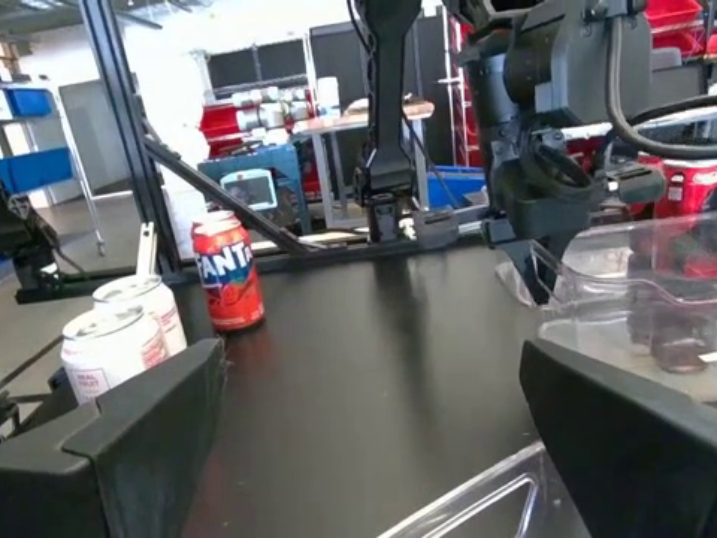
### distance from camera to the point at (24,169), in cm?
309.5cm

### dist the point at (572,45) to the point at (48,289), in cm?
84.2cm

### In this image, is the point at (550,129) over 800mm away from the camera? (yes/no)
No

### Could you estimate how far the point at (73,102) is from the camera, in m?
3.614m

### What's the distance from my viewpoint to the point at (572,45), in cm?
27.3cm

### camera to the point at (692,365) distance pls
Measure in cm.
38.6cm

